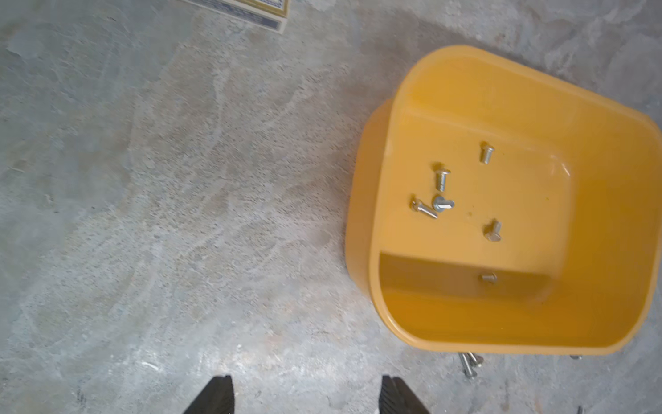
1. Estimate the camera's range to point [160, 8]. Give it in cm. Answer in JSON.
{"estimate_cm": 17.5}
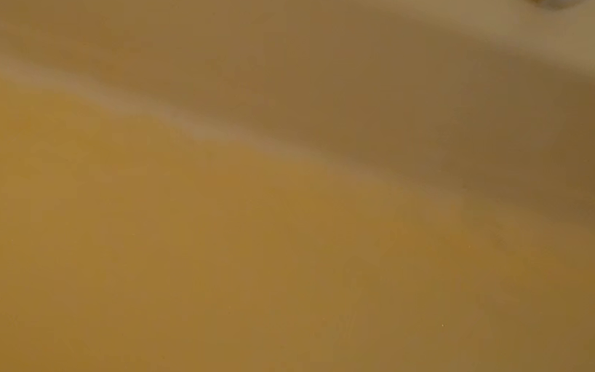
2. Estimate the camera's range to point [496, 167]. Give it in cm. Answer in JSON.
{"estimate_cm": 10.7}
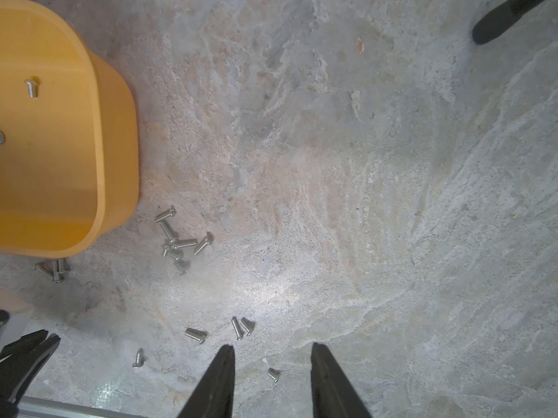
3. Estimate the camera's range to point [7, 186]. Give it in cm. Answer in JSON.
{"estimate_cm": 24.1}
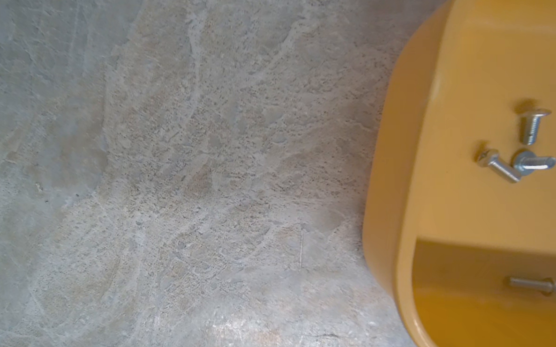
4. Estimate the camera's range to point [223, 34]. Give it in cm. Answer in JSON.
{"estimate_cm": 17.2}
